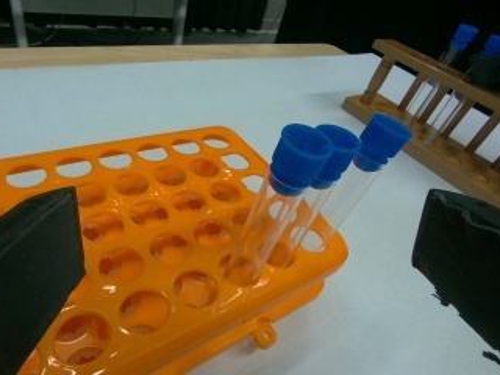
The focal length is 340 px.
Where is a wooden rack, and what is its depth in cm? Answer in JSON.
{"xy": [477, 175], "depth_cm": 33.7}
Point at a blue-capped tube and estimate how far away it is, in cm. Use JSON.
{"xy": [303, 149], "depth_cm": 10.8}
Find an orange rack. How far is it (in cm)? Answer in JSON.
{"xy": [153, 314], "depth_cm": 12.9}
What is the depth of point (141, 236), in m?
0.152
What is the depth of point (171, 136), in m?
0.215
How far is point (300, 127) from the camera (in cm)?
10.6
